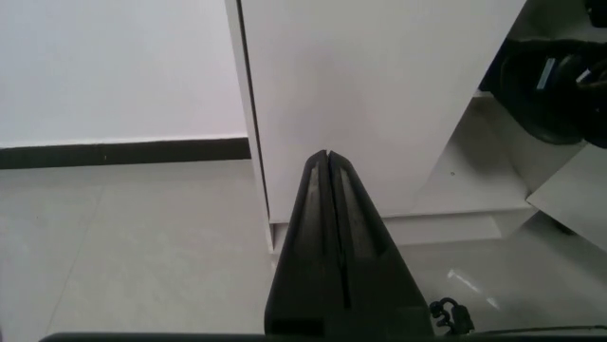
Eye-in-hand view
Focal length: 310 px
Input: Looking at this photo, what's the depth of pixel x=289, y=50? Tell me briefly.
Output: Pixel x=289, y=50 is at a depth of 246 mm.
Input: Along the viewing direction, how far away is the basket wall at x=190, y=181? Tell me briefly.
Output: I can't see the basket wall here.
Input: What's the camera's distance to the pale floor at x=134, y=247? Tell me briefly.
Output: From the lens, the pale floor at x=134, y=247 is about 534 mm away.
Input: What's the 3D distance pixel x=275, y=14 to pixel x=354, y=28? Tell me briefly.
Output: The real-world distance between pixel x=275, y=14 and pixel x=354, y=28 is approximately 61 mm.
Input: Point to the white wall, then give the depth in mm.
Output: x=114, y=67, 480 mm
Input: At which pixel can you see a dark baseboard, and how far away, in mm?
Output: x=123, y=154, 601 mm
